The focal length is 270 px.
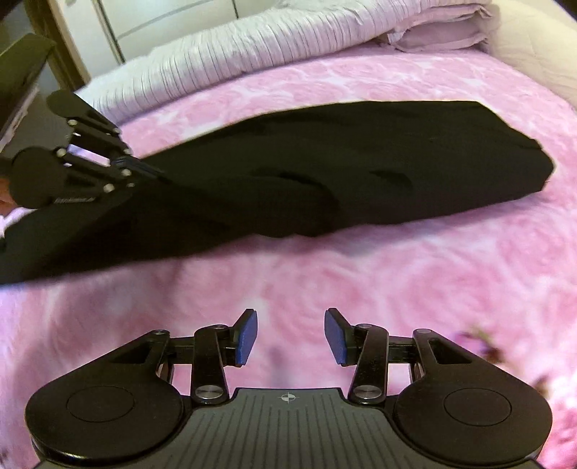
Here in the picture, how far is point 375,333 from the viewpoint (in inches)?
3.42

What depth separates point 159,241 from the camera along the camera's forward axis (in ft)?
0.827

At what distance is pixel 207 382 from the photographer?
0.060 m

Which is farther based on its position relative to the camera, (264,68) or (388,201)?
(264,68)

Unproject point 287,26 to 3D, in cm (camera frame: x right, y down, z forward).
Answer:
(0.6, -51.4, 46.1)

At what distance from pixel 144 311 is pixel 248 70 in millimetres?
558

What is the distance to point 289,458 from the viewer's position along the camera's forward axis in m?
0.037

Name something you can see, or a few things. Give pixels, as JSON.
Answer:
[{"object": "pink rose-patterned blanket", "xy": [361, 274]}, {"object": "black garment", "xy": [325, 170]}]

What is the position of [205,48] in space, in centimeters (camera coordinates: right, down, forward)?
(-18.4, -45.9, 46.8)

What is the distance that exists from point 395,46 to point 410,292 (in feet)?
2.246

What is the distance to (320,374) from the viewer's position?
0.162 metres

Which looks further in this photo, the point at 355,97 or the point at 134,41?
the point at 134,41

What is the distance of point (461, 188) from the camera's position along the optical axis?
0.207m

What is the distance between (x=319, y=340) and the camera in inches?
6.93

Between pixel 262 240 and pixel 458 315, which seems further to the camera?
pixel 262 240

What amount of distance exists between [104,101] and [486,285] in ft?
2.580

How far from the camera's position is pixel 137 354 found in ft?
0.238

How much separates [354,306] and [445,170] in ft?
0.527
